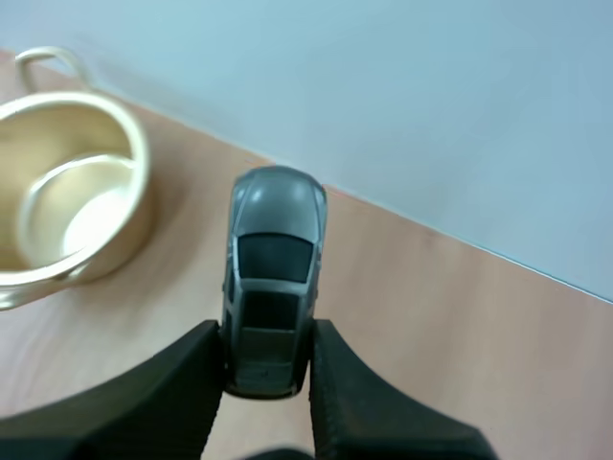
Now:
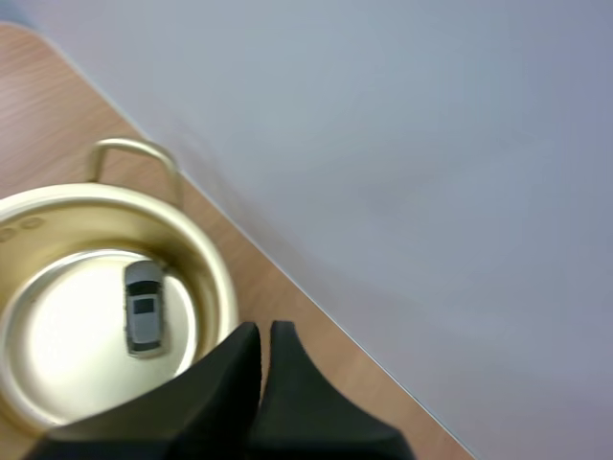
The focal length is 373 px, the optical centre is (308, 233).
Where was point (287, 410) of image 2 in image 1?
on the gripper
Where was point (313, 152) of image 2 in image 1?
out of view
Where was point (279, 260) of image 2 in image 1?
[201, 126]
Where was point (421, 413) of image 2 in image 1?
[362, 203]
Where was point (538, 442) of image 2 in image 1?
[393, 133]
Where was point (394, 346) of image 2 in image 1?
[288, 137]
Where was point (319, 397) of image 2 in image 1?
on the gripper
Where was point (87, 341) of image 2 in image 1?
[77, 225]
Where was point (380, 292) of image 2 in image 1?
[232, 79]
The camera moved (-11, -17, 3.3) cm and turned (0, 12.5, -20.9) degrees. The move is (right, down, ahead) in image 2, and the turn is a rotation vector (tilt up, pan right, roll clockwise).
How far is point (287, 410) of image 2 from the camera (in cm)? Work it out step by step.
Match in image 1: it moves with the camera, so can't triangulate
Depth by eye ~ 6.1 cm
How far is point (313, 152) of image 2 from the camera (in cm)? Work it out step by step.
Match in image 1: out of view, so can't triangulate
Depth by eye ~ 18.2 cm
